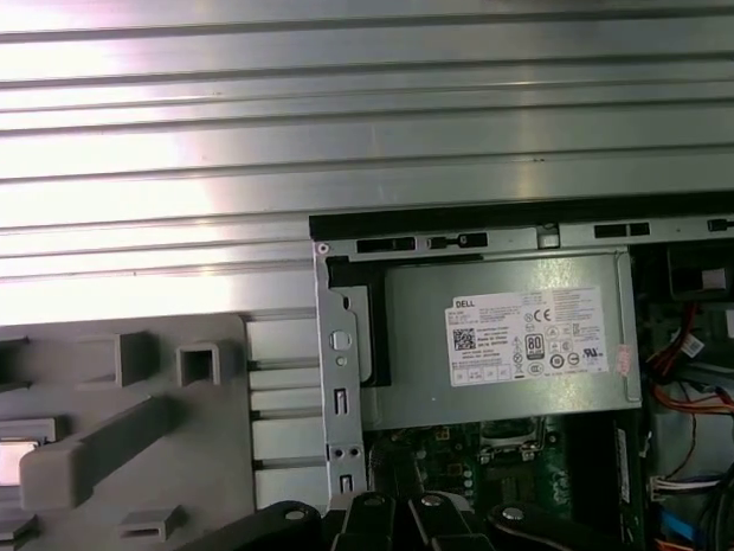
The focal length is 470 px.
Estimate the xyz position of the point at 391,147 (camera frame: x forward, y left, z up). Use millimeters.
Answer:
(390, -20, 106)

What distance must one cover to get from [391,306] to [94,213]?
288mm

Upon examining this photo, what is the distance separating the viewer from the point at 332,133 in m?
0.389

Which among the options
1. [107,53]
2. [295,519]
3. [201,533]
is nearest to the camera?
[295,519]

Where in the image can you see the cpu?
(13, 461)

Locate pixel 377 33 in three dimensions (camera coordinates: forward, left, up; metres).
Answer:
(0.394, -0.008, 0.203)

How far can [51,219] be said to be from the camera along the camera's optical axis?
377 millimetres

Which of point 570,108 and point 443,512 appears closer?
point 443,512

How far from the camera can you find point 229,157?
0.384 meters

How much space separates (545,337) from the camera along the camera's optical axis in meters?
0.225

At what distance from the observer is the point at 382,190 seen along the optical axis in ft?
1.271

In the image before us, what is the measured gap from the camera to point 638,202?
0.720ft

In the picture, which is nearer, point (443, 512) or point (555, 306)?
point (443, 512)

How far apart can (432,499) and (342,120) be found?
1.096ft

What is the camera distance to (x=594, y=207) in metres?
0.219

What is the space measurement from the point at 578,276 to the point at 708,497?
228 mm

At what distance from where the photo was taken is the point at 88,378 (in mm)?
365

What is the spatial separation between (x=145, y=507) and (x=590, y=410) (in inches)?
13.19
